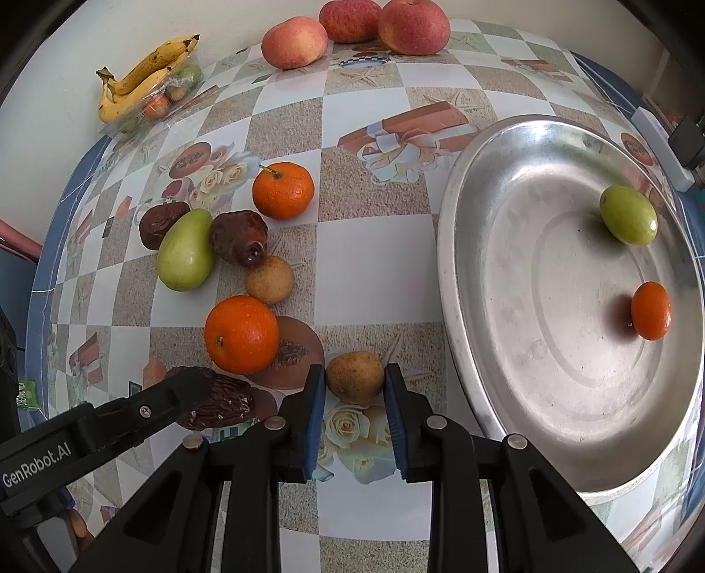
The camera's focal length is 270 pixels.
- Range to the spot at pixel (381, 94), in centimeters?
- Approx. 16.4 cm
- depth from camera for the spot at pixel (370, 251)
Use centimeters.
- Approx. 14.3 cm
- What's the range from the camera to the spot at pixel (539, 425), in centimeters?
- Approx. 10.3 cm
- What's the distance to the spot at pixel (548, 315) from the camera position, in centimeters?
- Approx. 11.8 cm
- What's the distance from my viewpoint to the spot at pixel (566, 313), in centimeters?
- Approx. 11.6 cm
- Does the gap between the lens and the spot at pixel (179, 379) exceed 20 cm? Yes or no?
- No
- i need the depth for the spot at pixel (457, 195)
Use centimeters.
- Approx. 10.7 cm
